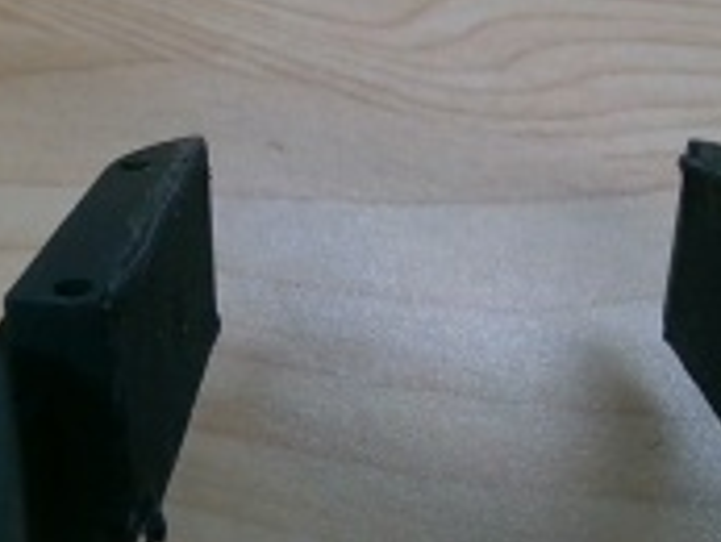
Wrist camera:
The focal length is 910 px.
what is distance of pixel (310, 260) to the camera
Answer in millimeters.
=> 123 mm.
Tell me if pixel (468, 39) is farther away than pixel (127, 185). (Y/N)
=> Y.
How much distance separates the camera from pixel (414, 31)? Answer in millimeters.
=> 139 mm.
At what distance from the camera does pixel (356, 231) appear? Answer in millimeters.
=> 125 mm.
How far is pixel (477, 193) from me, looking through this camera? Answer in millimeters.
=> 127 mm.
